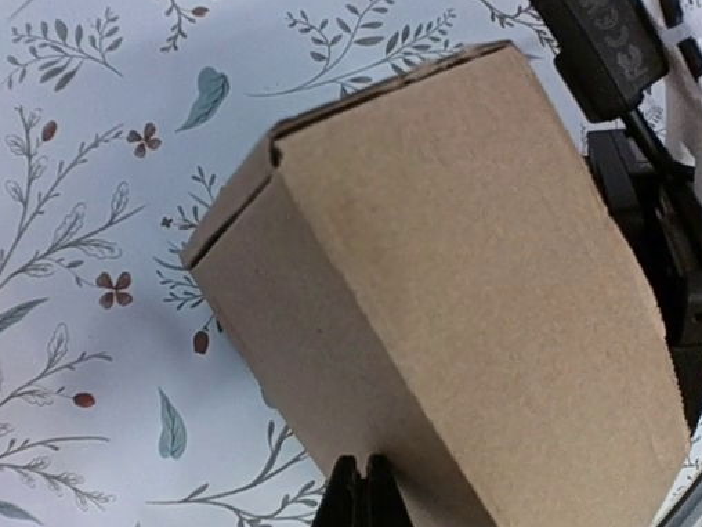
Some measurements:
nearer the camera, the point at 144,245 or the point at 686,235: The point at 686,235.
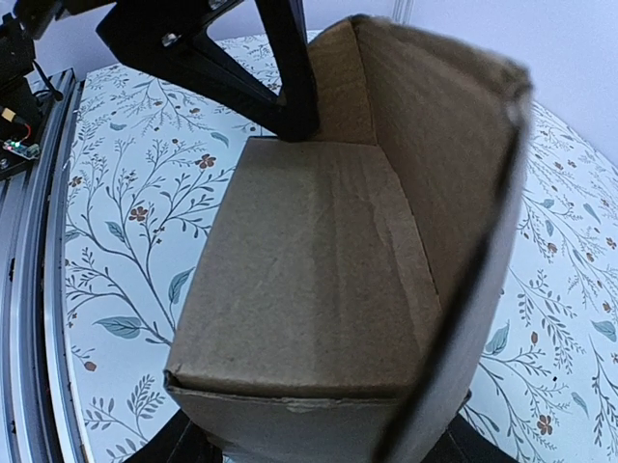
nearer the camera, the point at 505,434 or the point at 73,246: The point at 505,434.
